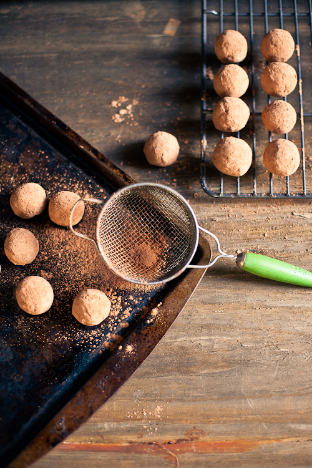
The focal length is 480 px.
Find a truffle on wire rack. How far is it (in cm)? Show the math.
Pixel: (232, 156)
Edges: (217, 143), (248, 169)
Size in the image = √((248 − 217)² + (169 − 143)²) = 40 px
True size ≈ 3.0 cm
Depth = focal length × true size / size in the image = 480 × 3.0 / 40 = 36.0 cm
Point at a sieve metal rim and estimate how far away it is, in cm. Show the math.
Pixel: (165, 190)
Edges: (107, 201), (189, 262)
Size in the image = √((189 − 107)² + (262 − 201)²) = 102 px
True size ≈ 7.1 cm
Depth = focal length × true size / size in the image = 480 × 7.1 / 102 = 33.4 cm
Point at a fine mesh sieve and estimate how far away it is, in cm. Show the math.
Pixel: (146, 233)
Edges: (72, 213), (233, 256)
Size in the image = √((233 − 72)² + (256 − 213)²) = 167 px
True size ≈ 12.4 cm
Depth = focal length × true size / size in the image = 480 × 12.4 / 167 = 35.6 cm
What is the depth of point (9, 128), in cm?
38.0
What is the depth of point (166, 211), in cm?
35.4
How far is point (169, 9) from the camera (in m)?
0.413
